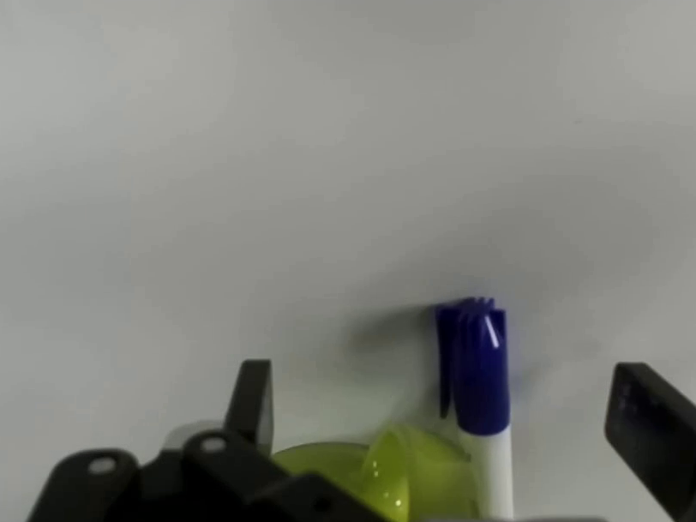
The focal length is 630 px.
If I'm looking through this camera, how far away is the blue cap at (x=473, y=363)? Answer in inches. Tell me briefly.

The range from the camera to the blue cap at (x=473, y=363) is 7.0 in.

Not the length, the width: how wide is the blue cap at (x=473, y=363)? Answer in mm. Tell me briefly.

To fit around the blue cap at (x=473, y=363), the fingers should spread 19 mm.

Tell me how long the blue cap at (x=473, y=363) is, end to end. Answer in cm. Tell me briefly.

Along its longest axis, the blue cap at (x=473, y=363) measures 4.1 cm.

